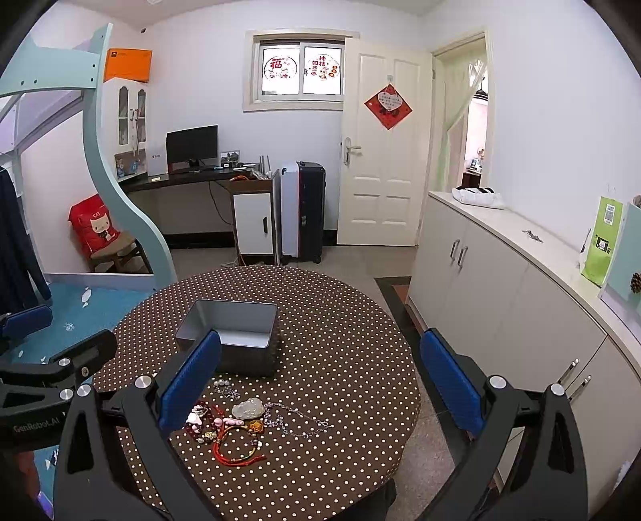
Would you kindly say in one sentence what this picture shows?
The picture shows a home room where black grippers with blue pads are positioned around a round polka-dot table holding an open box and some jewellery.

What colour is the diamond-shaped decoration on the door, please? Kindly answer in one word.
Red

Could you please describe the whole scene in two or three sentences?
A round table with a brown polka-dot covering stands in a white-walled room, holding an open grey box and a pile of bracelets and beaded jewellery. Behind it are a desk with a monitor, a suitcase and a white door with a red diamond-shaped decoration, with a light blue bed frame on the left and a long white cabinet on the right. Black robotic gripper parts with blue pads reach in from the lower edges.

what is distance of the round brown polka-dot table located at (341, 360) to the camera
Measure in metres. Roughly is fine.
About 0.4 m

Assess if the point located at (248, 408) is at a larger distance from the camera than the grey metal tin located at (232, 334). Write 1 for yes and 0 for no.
0

